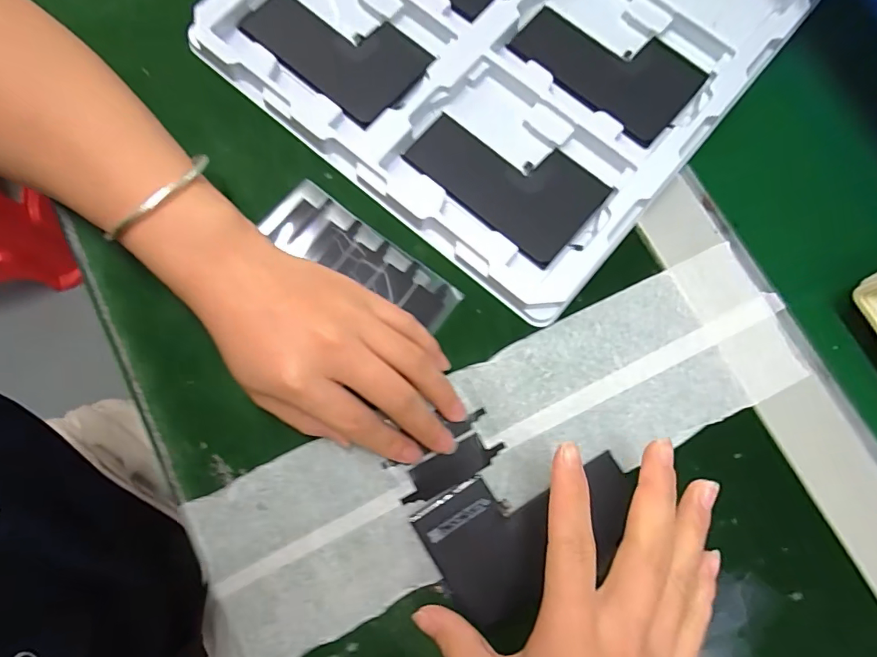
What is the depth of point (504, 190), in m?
0.27
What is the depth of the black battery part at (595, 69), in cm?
28.6
